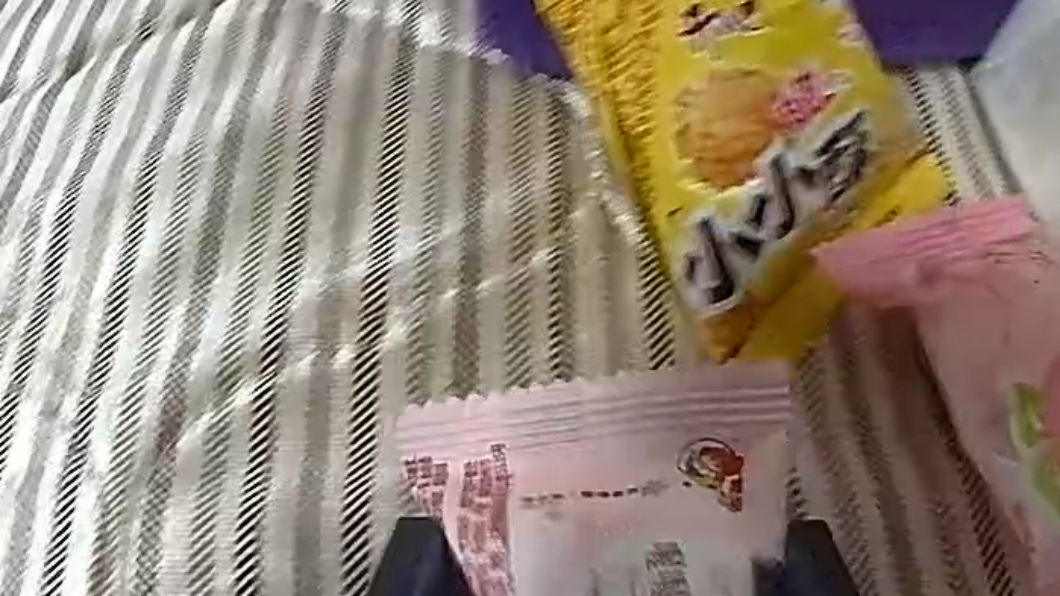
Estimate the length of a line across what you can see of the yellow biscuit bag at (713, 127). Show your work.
True size ≈ 4.7 cm
Endpoints: (617, 175), (874, 49)
Apparent size = √((874 - 617)² + (175 - 49)²) = 286 px
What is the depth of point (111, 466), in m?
0.129
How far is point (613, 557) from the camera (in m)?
0.109
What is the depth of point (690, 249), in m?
0.143
